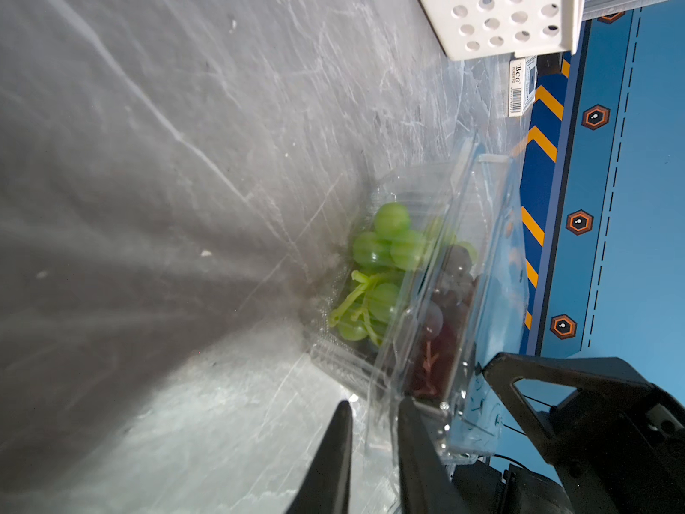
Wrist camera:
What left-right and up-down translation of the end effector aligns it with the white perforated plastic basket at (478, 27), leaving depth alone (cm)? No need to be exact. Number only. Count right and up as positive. [6, 12]
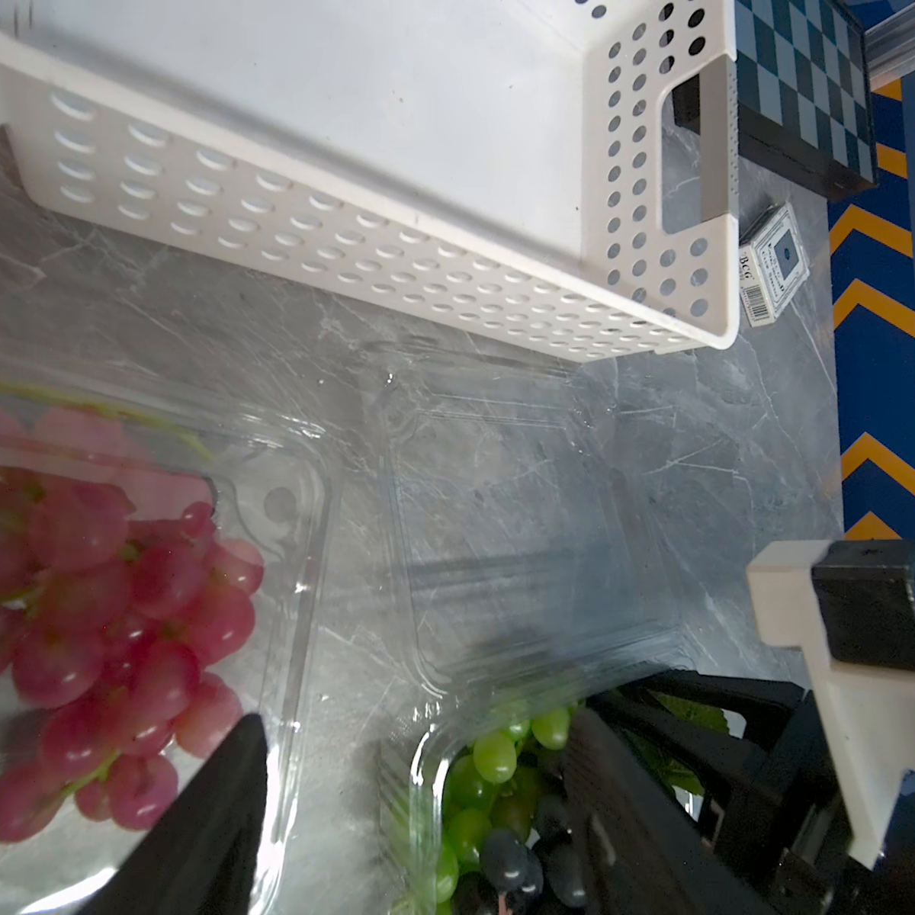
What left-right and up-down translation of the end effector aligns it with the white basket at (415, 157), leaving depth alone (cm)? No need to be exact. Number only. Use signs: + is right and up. [0, 9]
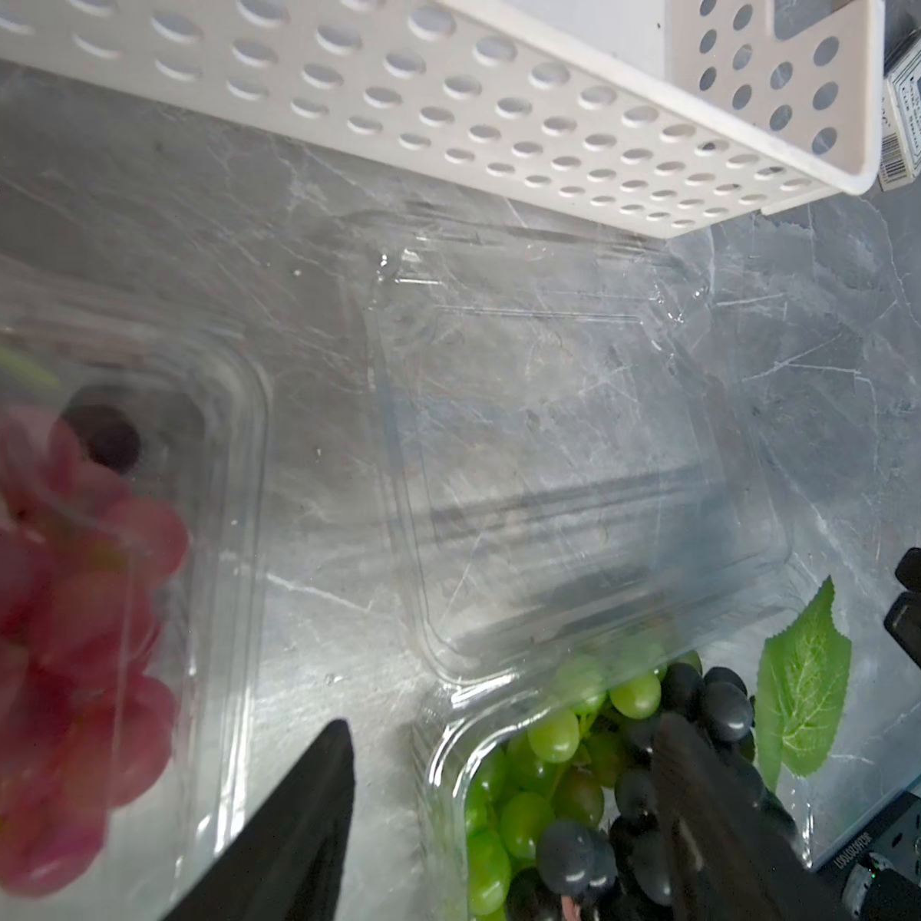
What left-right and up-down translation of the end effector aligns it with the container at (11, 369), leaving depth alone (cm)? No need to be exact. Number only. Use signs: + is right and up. [-12, 5]
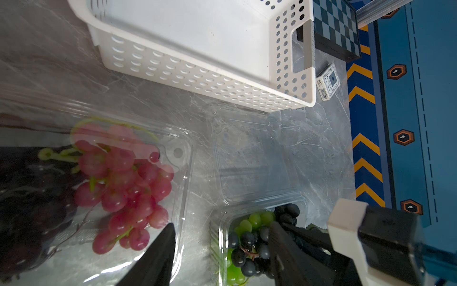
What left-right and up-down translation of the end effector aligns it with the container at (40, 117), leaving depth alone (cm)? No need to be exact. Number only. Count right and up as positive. [-17, 4]
